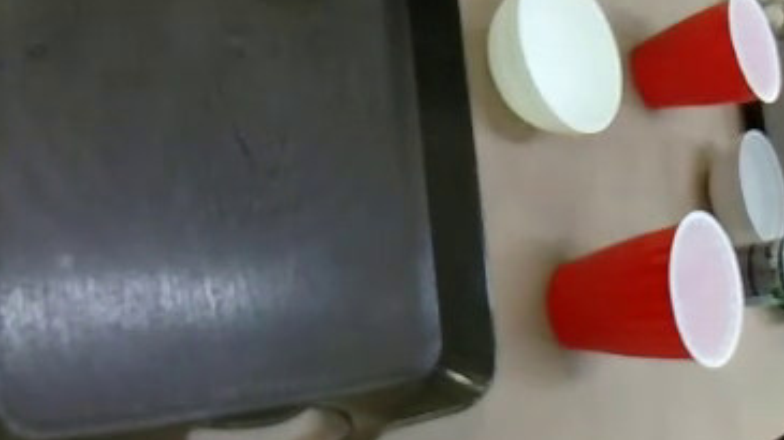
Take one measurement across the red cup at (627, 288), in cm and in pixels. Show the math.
True size ≈ 13.2 cm
Edge pixels: (548, 288), (742, 288)
Apparent size = 742 − 548 = 194 px
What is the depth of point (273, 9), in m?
0.378
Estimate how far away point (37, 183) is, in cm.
27.2
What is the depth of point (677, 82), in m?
0.641
